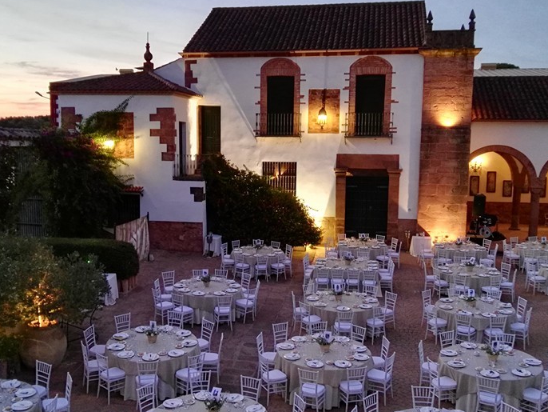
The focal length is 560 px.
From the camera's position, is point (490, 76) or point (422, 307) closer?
point (422, 307)

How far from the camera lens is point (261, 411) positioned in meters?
7.64

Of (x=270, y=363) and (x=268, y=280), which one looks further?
(x=268, y=280)

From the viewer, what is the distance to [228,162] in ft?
72.2

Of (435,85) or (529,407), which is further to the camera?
(435,85)

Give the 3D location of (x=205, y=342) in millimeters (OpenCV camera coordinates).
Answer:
(-1295, 2570, 10639)

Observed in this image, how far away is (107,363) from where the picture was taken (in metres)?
9.68

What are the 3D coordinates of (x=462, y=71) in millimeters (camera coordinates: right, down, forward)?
(6702, -4765, 20089)

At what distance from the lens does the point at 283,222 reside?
20.4 meters

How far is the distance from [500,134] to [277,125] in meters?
8.88

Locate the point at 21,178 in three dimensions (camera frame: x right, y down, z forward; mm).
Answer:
(-7732, -858, 17145)

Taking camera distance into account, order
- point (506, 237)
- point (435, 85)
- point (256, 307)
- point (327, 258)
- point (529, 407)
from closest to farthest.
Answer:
point (529, 407), point (256, 307), point (327, 258), point (435, 85), point (506, 237)

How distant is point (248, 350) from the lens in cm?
1168

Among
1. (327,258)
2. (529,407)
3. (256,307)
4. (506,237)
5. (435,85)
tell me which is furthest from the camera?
(506,237)

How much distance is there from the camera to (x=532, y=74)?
2715 centimetres

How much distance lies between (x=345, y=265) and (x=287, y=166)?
6761mm

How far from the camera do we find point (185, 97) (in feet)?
67.7

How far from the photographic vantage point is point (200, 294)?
1309 cm

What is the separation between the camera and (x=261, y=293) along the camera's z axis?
15.8 meters

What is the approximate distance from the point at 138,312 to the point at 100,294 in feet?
8.95

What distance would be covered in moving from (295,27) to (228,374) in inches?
622

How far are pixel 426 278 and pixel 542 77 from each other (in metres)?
13.5

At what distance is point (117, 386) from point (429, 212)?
14.4 metres
